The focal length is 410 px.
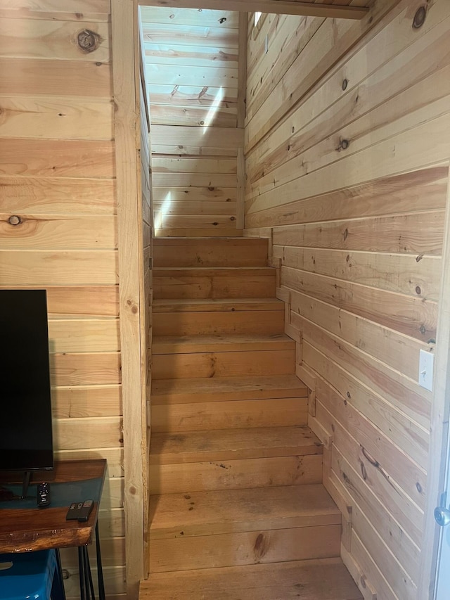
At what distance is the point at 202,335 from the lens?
264cm

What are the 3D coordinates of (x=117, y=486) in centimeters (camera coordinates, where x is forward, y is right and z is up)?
(158, -41, -72)

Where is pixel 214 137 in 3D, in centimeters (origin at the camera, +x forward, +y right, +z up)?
(419, -10, 166)

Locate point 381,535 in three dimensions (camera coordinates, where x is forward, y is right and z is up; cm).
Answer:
(147, 56, -85)

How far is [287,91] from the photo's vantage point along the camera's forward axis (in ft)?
8.61

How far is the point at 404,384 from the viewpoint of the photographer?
4.29 ft

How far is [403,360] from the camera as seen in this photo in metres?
1.31

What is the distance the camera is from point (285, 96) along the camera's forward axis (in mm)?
2668

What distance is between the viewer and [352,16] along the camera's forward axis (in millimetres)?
1571

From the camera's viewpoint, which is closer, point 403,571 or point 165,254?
point 403,571

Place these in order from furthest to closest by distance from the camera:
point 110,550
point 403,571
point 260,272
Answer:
1. point 260,272
2. point 110,550
3. point 403,571

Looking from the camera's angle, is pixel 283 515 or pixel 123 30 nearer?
pixel 123 30

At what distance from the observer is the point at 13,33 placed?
4.37ft

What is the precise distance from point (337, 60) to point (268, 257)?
1.55 meters

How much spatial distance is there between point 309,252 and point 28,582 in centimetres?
184

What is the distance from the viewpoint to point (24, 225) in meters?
1.41

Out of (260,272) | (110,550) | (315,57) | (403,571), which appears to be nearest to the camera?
(403,571)

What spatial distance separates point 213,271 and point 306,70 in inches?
54.6

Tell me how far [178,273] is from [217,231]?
147cm

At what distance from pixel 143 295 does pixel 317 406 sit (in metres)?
1.14

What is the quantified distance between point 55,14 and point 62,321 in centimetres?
101

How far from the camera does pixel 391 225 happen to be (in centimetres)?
138

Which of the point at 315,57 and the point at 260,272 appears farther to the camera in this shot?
the point at 260,272
